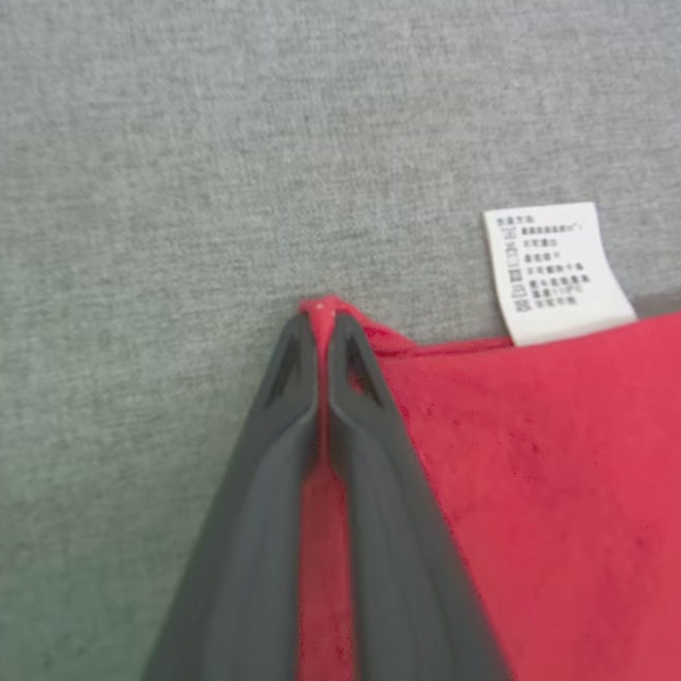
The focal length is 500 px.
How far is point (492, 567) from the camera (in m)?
0.095
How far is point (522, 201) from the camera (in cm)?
10.8
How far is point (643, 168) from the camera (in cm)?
11.3
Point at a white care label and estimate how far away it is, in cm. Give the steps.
Position in the image: (554, 274)
Opposite edges: (545, 206), (572, 337)
Span in pixels = √((572 - 545)² + (337 - 206)²) = 134 px
Physical span ≈ 2.9 cm
Depth = focal length · physical span / span in pixels = 500 · 2.9 / 134 = 10.8 cm
